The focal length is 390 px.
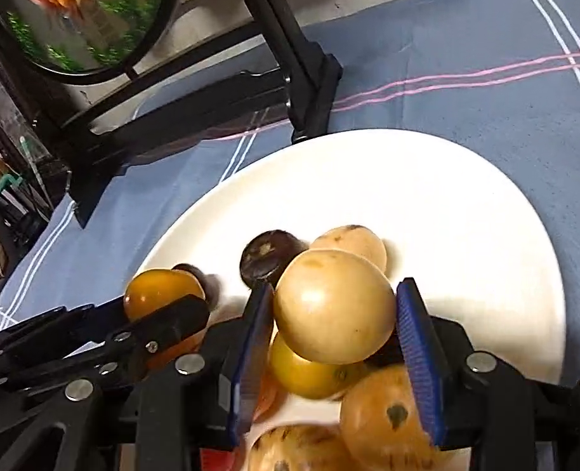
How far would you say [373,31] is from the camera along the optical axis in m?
0.372

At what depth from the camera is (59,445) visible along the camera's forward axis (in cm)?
5.9

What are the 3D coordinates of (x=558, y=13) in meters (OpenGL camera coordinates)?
(0.222, 0.183, -0.230)

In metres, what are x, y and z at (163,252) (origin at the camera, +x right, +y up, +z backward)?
(-0.091, -0.014, -0.271)

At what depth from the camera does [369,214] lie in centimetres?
22.5

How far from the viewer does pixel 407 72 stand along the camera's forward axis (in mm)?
294

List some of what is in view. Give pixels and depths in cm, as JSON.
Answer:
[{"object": "pale tan round fruit", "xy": [334, 307], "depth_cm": 10.8}]

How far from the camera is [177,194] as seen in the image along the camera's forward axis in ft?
1.209

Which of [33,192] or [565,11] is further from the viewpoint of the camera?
[33,192]

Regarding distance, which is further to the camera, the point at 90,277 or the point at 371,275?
the point at 90,277

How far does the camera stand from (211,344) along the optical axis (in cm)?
9.0

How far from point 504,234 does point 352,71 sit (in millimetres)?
247

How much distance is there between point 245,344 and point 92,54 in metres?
0.386

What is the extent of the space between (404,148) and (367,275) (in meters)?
0.127

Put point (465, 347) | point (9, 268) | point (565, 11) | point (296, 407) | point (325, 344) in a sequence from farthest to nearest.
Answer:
point (9, 268) > point (565, 11) > point (296, 407) > point (325, 344) > point (465, 347)

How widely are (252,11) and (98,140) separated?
324mm

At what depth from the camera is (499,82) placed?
229mm

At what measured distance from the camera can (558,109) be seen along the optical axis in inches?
7.36
